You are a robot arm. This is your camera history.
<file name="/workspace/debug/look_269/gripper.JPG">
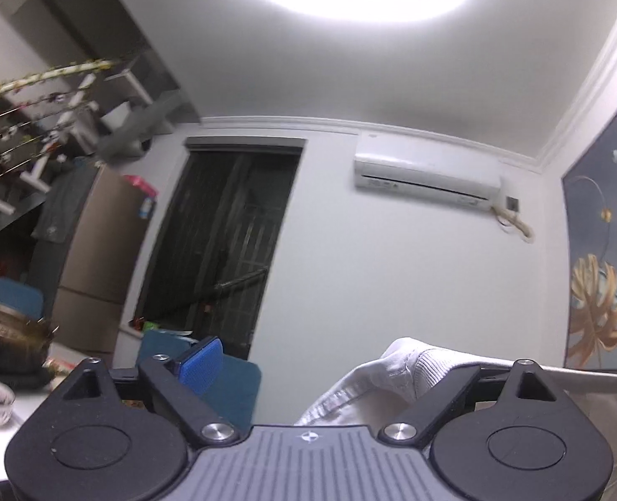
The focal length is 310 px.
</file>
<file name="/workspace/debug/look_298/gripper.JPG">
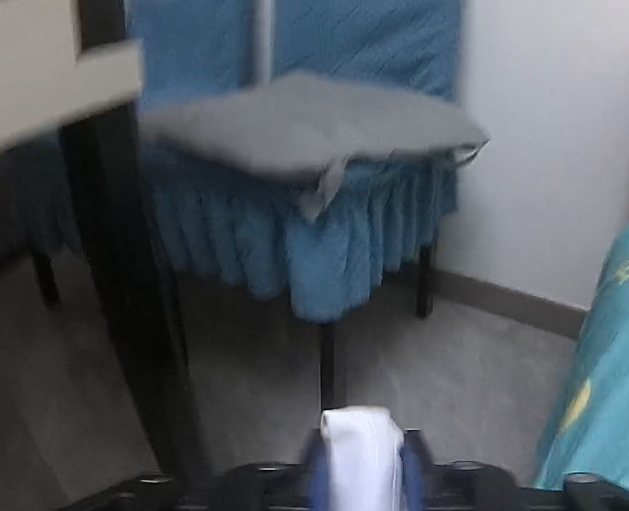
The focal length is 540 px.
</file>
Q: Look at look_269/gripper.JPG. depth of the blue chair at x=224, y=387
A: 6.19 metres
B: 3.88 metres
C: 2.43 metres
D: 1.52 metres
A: D
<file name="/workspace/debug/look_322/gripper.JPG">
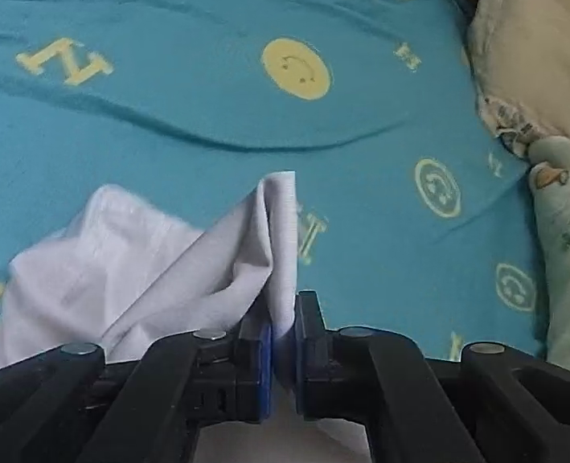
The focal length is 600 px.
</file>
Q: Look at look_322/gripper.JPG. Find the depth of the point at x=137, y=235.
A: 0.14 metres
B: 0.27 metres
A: B
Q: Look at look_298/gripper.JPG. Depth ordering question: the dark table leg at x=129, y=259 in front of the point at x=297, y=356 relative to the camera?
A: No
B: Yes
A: B
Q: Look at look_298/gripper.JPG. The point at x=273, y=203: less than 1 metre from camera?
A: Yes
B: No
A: A
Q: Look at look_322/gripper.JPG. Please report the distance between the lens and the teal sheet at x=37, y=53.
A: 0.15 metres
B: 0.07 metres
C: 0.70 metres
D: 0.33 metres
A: D
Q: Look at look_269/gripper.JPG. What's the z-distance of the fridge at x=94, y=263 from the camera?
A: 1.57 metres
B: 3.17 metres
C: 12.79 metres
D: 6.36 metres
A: A
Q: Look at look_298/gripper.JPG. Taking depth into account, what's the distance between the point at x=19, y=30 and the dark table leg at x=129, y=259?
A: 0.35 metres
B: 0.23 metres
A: B
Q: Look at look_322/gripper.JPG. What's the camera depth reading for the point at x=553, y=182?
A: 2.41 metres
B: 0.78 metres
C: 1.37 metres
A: B
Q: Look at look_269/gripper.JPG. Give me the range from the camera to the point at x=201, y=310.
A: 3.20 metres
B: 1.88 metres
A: B
